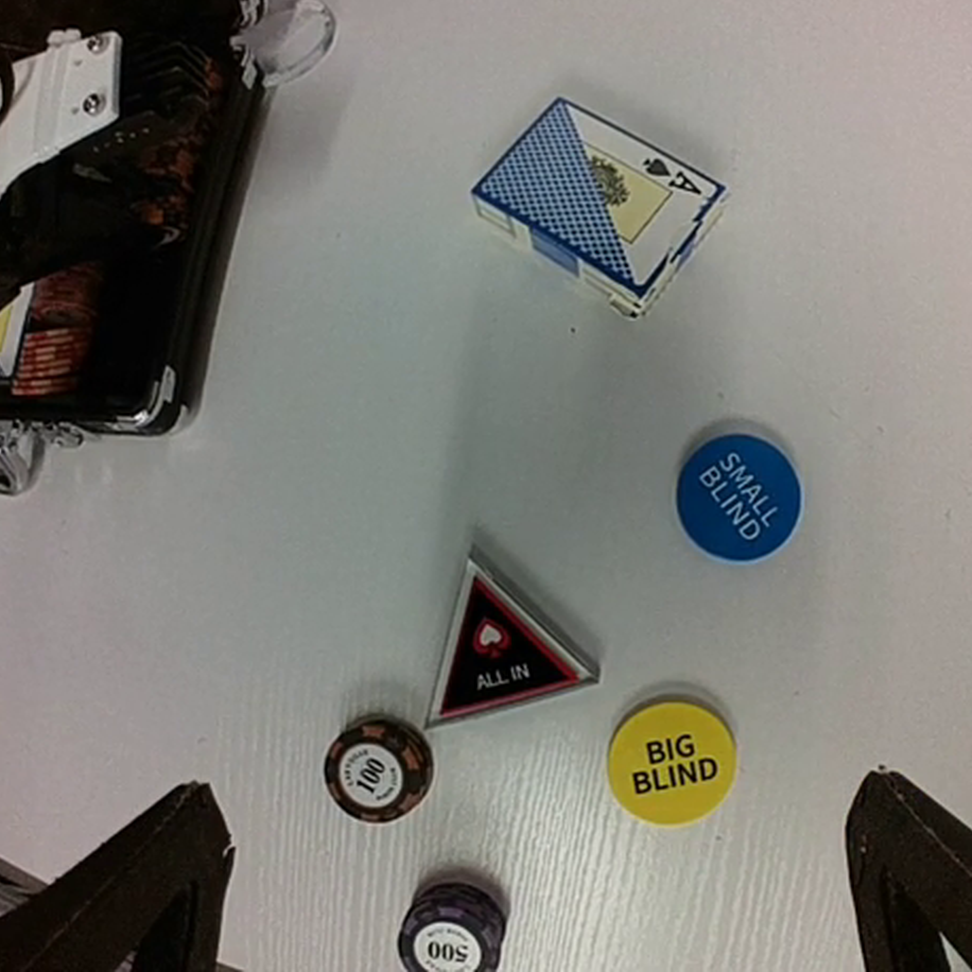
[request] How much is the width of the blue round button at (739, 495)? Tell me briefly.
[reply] I'd put it at 5.1 cm.
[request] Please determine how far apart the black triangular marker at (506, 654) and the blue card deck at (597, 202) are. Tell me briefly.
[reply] Approximately 18.8 cm.
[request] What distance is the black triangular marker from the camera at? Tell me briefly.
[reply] About 27.4 cm from the camera.
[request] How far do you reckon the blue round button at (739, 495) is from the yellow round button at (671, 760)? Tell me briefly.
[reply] They're about 10.7 cm apart.
